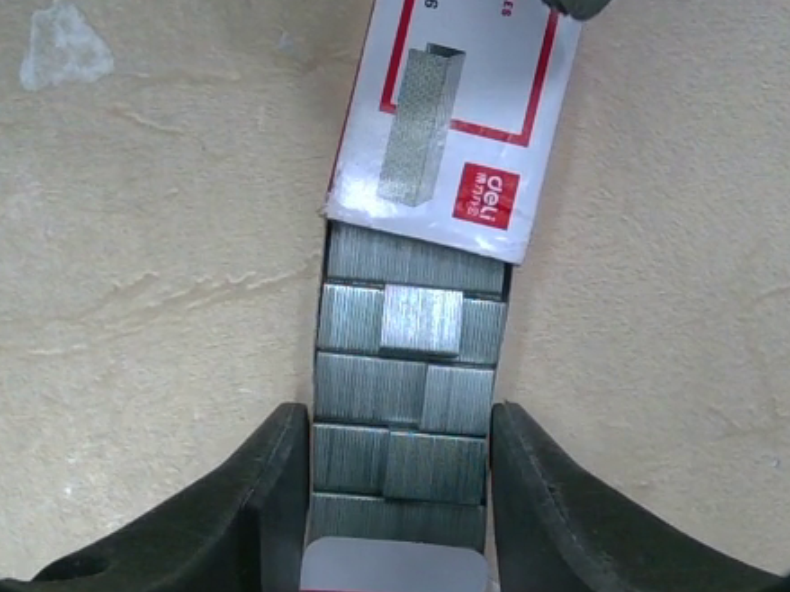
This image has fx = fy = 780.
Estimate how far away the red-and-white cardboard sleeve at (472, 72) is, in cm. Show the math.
Actual span ≈ 3.5 cm
Edges: (365, 46), (562, 94)
Span in pixels = √((562 - 365)² + (94 - 46)²) = 203 px
Depth = focal length × actual span / span in pixels = 780 × 3.5 / 203 = 13.4 cm
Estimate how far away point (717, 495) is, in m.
0.161
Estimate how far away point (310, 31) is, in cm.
14.9
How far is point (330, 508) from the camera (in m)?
0.144
